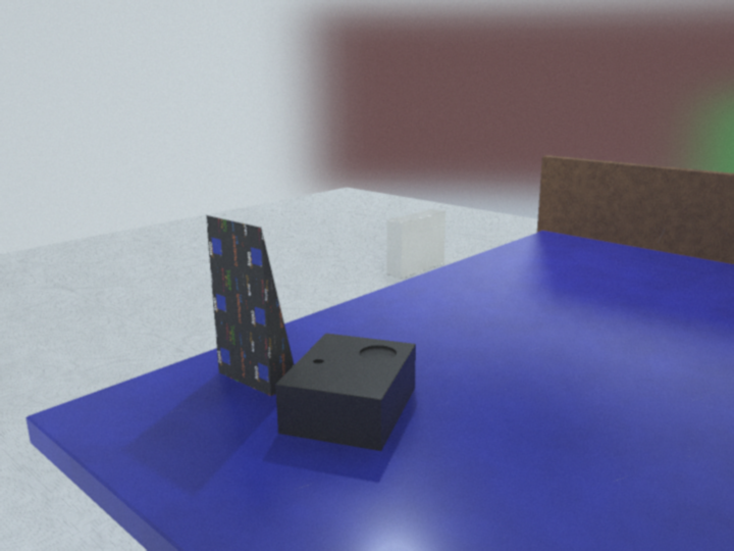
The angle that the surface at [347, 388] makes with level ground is 0°.
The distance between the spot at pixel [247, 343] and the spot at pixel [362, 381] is 13.8 centimetres.
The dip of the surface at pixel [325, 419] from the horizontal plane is 90°.
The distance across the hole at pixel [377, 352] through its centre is 3.5 centimetres.
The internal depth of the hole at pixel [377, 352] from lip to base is 0.3 centimetres.
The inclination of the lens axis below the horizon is 18°.
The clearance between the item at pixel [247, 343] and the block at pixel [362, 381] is 2.1 centimetres.
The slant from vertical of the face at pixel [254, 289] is 0°.
